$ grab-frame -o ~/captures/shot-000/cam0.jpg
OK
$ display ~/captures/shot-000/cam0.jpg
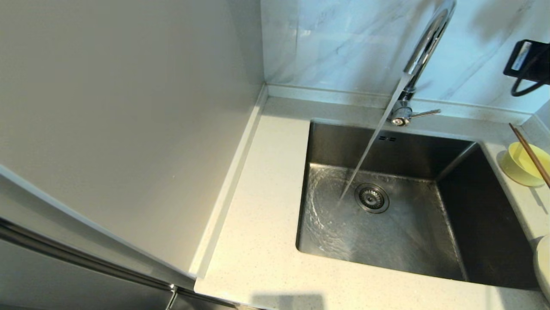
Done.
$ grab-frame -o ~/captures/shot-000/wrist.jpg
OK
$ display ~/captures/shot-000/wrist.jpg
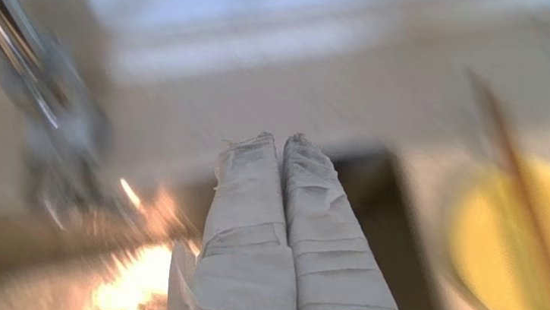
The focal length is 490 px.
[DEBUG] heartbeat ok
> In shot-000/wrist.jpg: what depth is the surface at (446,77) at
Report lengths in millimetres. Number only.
446
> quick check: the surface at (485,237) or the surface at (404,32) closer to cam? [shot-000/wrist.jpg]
surface at (485,237)
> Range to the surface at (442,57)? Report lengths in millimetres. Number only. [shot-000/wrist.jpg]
454
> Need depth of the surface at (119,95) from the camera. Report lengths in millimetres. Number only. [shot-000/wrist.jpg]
405
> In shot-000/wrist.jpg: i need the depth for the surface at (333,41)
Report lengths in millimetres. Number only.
435
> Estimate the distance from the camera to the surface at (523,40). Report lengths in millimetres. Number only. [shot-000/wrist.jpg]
476
